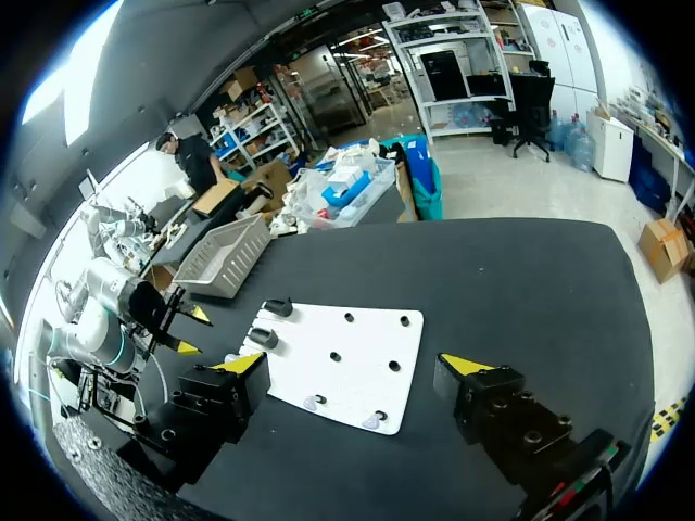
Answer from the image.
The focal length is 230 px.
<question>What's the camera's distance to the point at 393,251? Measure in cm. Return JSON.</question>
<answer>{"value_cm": 39.3}</answer>
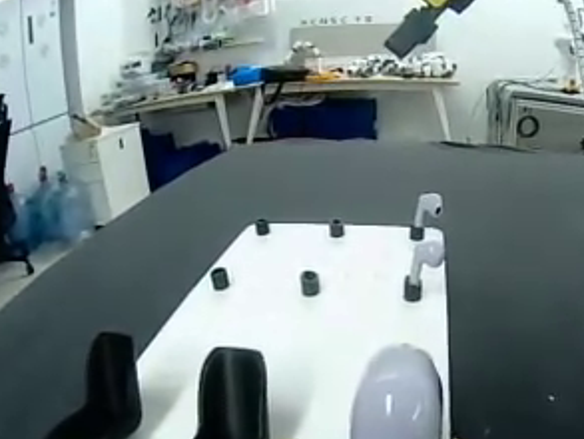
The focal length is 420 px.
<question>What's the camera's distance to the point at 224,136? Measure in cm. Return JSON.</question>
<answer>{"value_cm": 289.5}</answer>
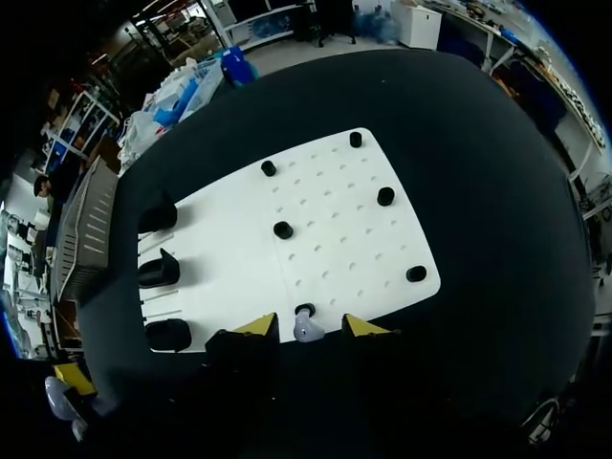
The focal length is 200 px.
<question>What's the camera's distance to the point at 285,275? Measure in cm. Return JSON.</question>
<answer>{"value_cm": 14.9}</answer>
